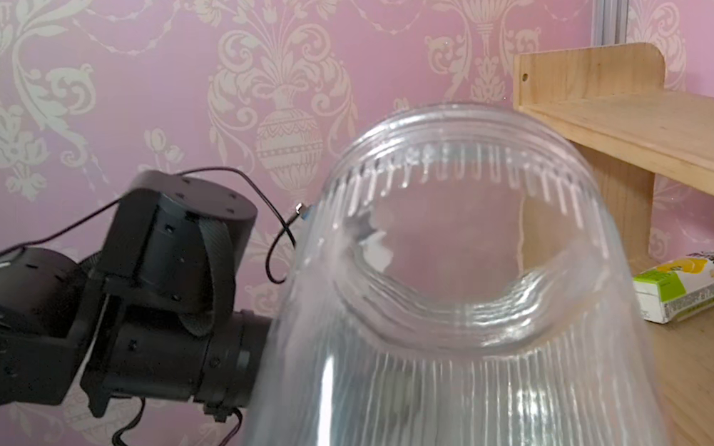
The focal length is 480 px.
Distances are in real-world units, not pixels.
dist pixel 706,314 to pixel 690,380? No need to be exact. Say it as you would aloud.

Twelve centimetres

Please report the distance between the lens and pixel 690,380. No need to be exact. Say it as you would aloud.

Forty centimetres

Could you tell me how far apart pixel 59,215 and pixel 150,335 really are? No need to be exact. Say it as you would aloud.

Thirty-eight centimetres

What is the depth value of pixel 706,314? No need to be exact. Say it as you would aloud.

Forty-seven centimetres

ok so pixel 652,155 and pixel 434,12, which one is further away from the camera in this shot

Pixel 434,12

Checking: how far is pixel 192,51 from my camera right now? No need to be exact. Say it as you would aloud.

Fifty-nine centimetres

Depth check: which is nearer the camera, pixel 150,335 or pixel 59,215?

Pixel 150,335

